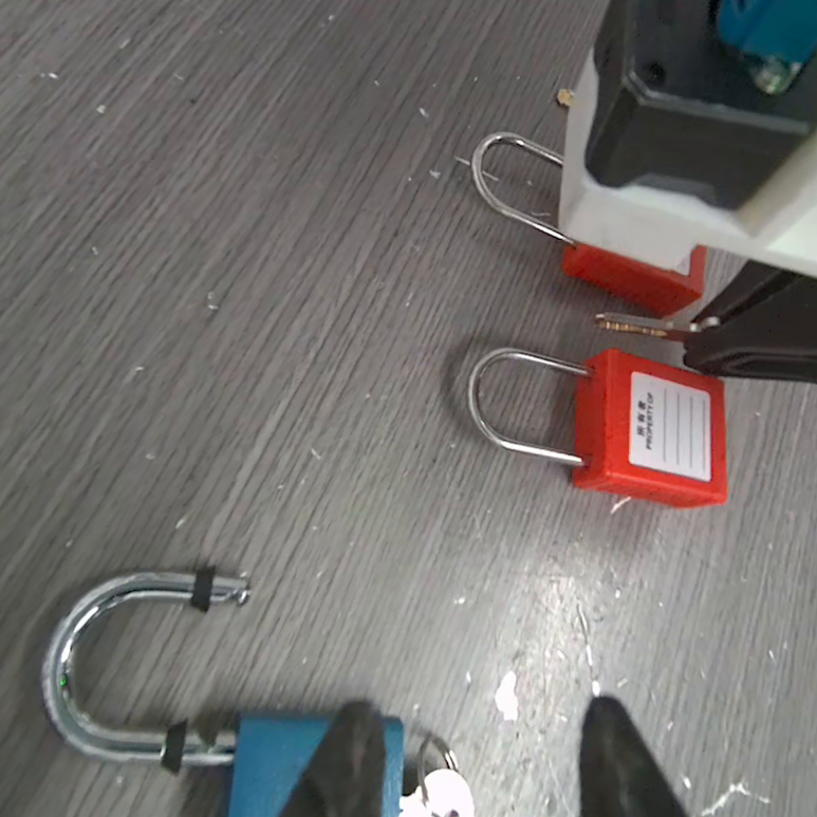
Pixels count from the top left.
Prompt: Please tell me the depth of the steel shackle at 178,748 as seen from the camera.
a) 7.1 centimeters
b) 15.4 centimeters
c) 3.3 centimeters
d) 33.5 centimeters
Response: b) 15.4 centimeters

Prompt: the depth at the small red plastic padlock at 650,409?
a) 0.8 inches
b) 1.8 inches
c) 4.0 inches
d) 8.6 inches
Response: d) 8.6 inches

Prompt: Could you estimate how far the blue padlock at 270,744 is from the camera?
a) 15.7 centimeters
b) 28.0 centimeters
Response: a) 15.7 centimeters

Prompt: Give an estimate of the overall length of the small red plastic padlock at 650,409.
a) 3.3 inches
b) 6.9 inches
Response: a) 3.3 inches

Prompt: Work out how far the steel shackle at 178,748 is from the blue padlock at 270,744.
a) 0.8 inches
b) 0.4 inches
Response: a) 0.8 inches

